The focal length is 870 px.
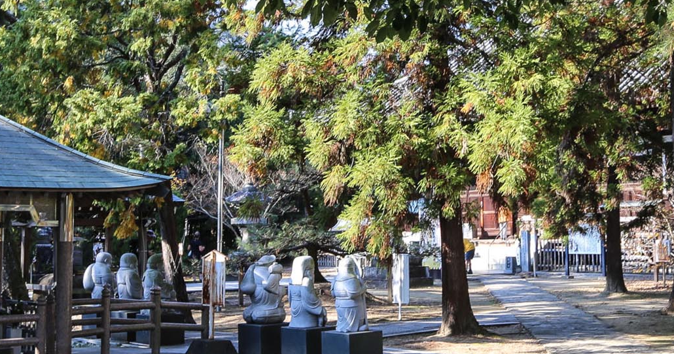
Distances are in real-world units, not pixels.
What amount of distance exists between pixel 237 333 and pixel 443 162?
5448 millimetres

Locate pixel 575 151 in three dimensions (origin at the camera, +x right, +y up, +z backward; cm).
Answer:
(429, 46, -1576)

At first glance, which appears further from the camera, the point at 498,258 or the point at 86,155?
the point at 498,258

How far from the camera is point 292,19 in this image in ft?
48.7

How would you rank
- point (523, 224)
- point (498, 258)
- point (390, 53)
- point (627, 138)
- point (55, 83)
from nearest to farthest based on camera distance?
point (390, 53) < point (55, 83) < point (627, 138) < point (523, 224) < point (498, 258)

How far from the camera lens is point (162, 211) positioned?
16.8 m

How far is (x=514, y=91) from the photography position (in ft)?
40.2

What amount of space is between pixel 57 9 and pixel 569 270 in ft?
66.8

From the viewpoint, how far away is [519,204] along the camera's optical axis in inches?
596

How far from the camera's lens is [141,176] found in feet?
38.8

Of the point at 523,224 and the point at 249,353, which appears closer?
the point at 249,353

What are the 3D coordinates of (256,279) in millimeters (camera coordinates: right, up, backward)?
(-1214, -1549, -13049)

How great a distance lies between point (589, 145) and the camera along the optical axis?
14.1m

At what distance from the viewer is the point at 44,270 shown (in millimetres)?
29295

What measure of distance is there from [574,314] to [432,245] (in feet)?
36.4

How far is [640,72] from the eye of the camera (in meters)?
20.8

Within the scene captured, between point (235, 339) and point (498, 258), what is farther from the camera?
point (498, 258)

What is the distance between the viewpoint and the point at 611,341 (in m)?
13.3

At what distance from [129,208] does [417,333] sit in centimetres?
582

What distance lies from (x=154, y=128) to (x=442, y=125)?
5751 millimetres

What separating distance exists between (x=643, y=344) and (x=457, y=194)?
3.53 meters

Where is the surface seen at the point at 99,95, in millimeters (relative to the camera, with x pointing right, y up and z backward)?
(-4244, 1463, -15355)

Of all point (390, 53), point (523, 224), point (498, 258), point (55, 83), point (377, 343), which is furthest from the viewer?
point (498, 258)
